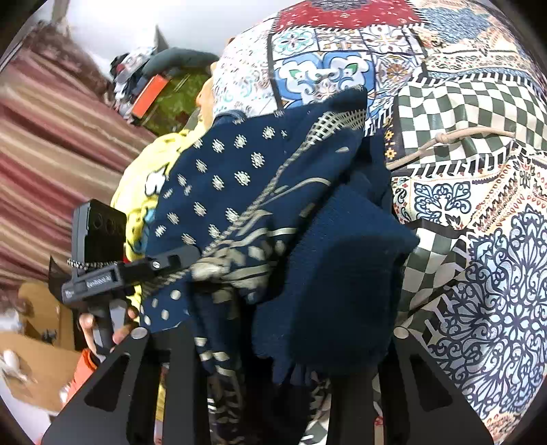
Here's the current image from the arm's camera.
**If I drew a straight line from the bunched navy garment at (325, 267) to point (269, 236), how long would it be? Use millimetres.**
23 millimeters

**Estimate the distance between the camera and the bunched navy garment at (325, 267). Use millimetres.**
73 millimeters

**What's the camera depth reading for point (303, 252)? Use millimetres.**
78 millimeters

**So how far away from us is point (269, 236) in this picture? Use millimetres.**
78 millimeters

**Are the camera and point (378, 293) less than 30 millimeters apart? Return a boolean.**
false

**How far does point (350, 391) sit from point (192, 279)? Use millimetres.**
68 millimeters

